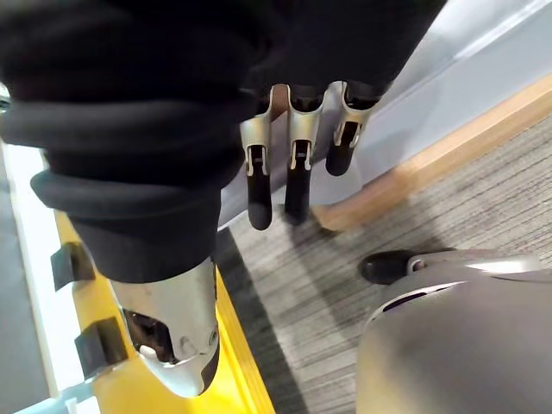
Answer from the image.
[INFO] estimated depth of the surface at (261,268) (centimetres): 66.4
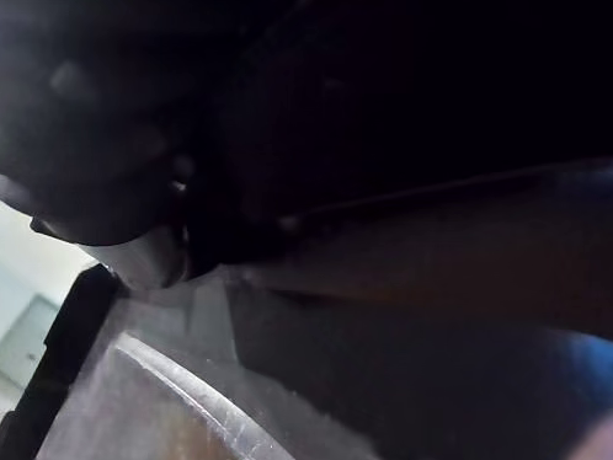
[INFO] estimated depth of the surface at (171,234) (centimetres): 7.8
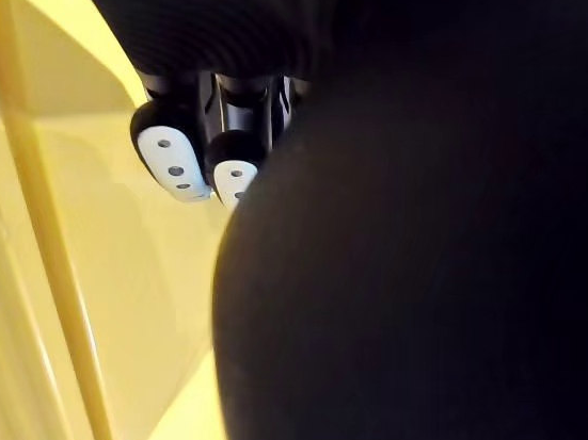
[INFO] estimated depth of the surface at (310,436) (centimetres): 6.3
